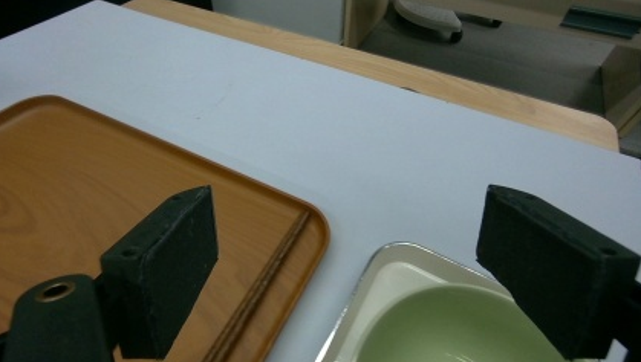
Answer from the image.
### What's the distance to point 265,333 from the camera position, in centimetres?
Depth: 22.1 centimetres.

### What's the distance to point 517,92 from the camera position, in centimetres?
Depth: 144.2 centimetres.

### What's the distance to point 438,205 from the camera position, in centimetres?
Depth: 29.6 centimetres.

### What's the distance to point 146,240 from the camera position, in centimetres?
Depth: 6.8 centimetres.

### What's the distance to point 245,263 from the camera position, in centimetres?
Depth: 25.3 centimetres.

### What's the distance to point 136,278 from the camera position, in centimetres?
Depth: 6.2 centimetres.

